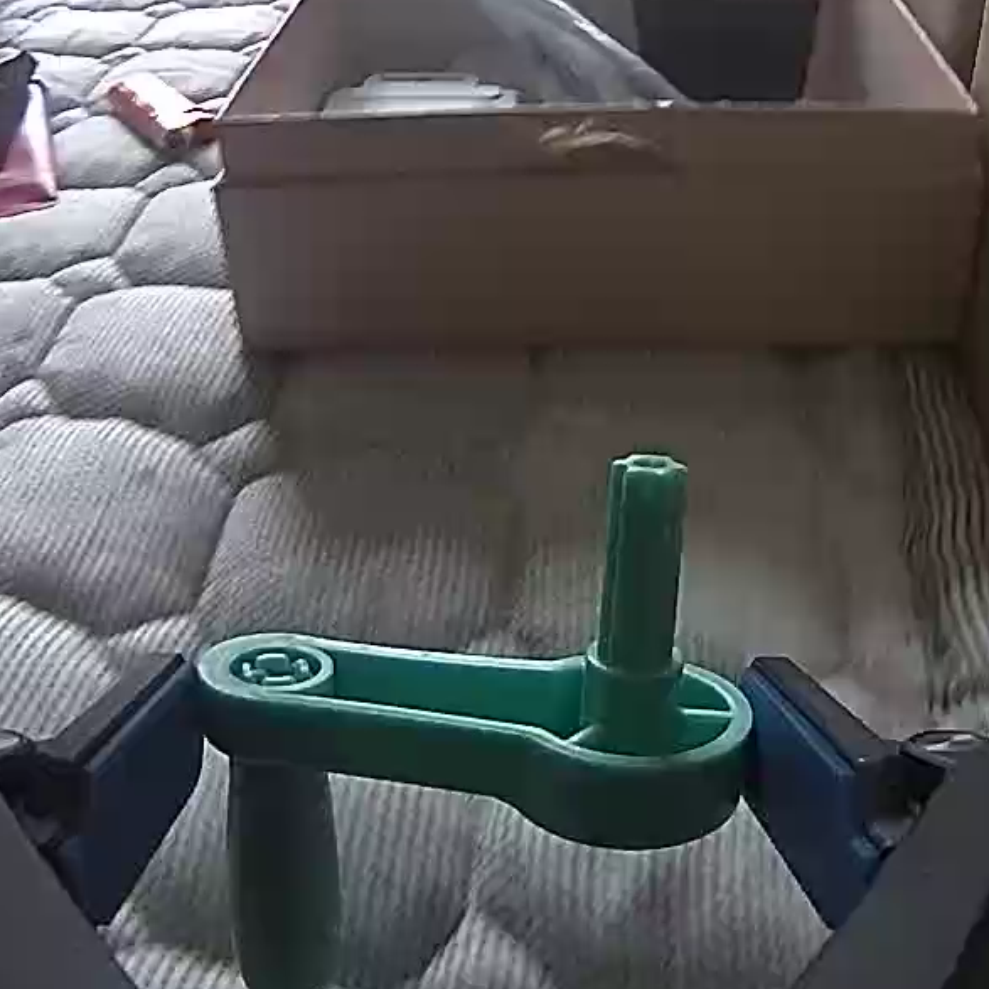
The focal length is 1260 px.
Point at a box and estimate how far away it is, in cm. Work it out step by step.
Position in the image: (824, 223)
Edge pixels: (219, 139), (977, 134)
Span in the image = √((977 − 219)² + (139 − 134)²) = 758 px
True span ≈ 19.6 cm
Distance = focal length × true span ÷ span in the image = 1260 × 19.6 ÷ 758 = 32.6 cm
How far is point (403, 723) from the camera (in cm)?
11.8
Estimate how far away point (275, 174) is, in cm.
32.2
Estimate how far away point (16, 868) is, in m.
0.073
